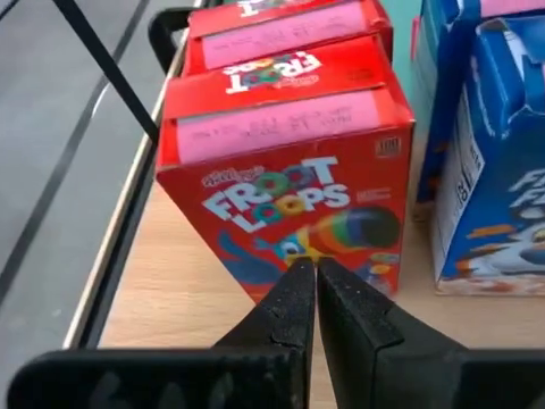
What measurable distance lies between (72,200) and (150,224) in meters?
1.512

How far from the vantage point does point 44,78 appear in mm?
2118

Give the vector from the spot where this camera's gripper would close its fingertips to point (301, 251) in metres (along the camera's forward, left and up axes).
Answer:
(0.033, 0.002, 0.002)

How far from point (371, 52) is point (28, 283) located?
1.614 m

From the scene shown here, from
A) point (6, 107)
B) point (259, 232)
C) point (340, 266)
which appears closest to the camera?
point (340, 266)

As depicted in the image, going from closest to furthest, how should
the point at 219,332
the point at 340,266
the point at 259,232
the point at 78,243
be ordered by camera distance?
the point at 340,266
the point at 259,232
the point at 219,332
the point at 78,243

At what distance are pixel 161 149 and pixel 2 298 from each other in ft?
5.339

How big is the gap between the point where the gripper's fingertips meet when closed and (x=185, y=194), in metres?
0.045

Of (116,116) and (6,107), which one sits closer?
(116,116)

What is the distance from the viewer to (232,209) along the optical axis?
0.388ft

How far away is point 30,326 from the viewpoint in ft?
4.192

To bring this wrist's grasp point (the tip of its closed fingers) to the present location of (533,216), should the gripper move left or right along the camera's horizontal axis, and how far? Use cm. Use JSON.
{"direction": "right", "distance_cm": 7.7}

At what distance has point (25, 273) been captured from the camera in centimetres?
140.8

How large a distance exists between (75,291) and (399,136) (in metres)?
1.460

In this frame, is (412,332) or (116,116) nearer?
(412,332)

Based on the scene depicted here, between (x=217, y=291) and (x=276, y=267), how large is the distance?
2.92 inches

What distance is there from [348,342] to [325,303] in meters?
0.016

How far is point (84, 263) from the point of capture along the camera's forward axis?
1374mm

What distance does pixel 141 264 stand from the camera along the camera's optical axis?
0.771 ft

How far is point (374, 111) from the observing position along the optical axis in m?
0.097

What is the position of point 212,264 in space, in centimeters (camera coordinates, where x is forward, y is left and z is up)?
(22.3, 3.6, -3.6)

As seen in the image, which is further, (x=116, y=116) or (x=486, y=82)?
(x=116, y=116)

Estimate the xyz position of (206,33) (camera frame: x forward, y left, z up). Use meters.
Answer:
(0.130, 0.023, 0.060)

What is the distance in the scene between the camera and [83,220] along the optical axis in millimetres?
1486

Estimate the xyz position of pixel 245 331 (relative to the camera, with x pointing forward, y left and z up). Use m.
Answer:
(0.064, 0.005, -0.022)

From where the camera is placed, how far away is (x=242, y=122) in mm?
103

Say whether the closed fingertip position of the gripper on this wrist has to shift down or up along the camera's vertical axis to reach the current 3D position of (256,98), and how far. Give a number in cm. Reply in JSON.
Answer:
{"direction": "up", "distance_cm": 5.1}
